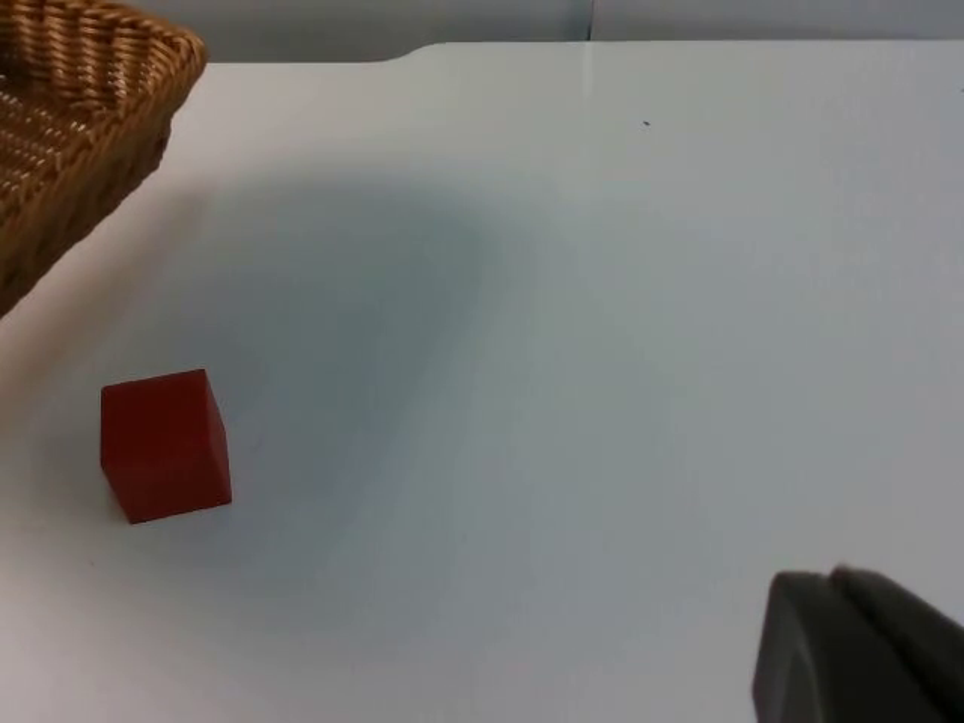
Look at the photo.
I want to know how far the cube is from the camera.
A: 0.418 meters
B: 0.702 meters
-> A: 0.418 meters
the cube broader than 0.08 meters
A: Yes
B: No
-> B: No
